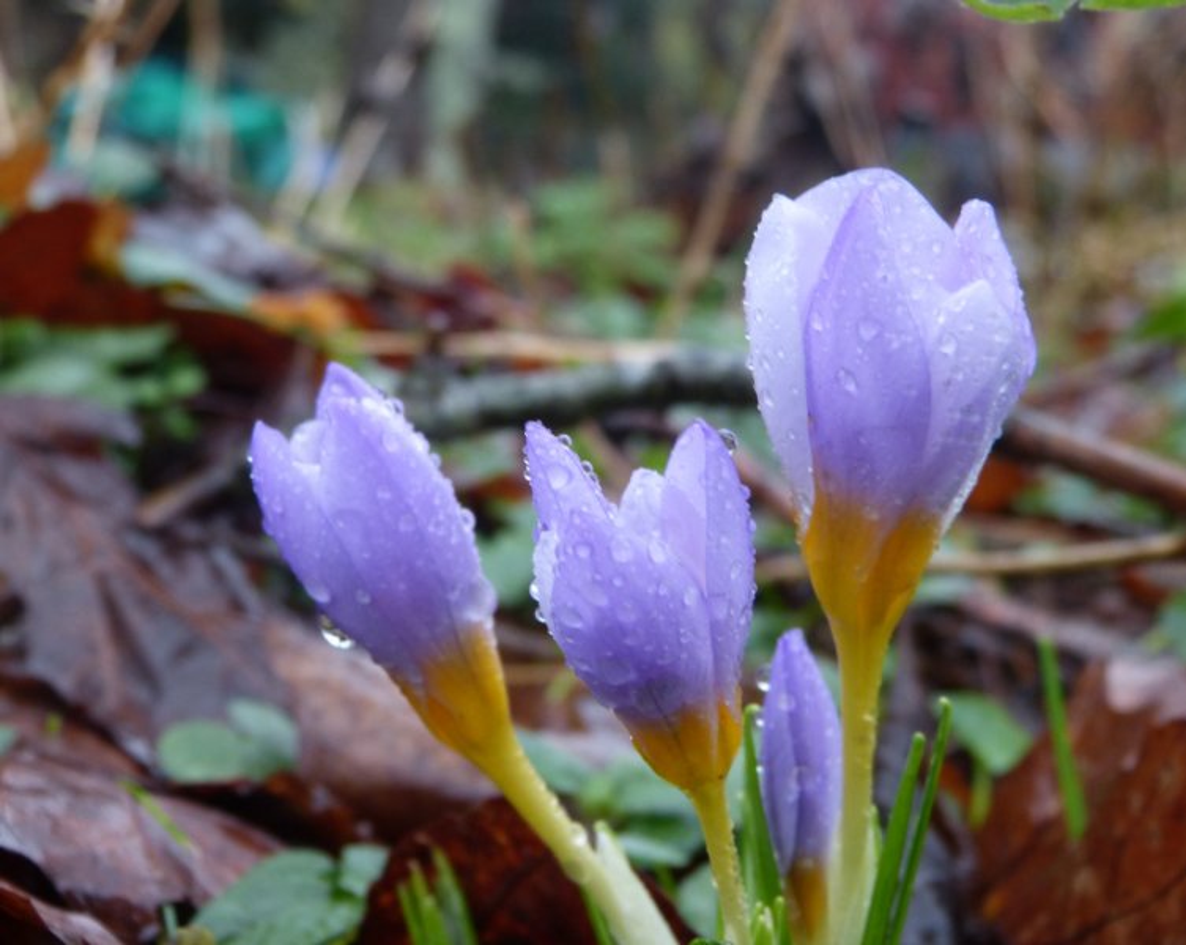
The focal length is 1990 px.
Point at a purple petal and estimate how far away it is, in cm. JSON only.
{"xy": [868, 366], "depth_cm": 19.7}
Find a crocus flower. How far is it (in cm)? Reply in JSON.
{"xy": [881, 375], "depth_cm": 19.8}
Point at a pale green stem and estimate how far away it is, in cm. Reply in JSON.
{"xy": [857, 785], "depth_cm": 21.9}
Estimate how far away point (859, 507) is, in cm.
20.6
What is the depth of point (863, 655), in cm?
21.5
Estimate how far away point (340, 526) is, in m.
0.205
